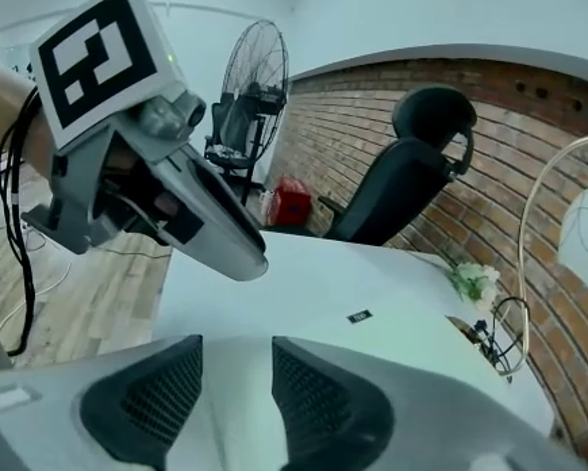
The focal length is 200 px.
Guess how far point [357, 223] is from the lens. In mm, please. 469 millimetres
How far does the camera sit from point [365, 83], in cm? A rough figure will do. 111 centimetres
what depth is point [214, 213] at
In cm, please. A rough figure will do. 11 centimetres
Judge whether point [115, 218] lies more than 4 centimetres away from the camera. yes
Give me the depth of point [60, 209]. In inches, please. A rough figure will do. 3 inches
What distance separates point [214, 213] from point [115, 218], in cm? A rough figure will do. 7 centimetres
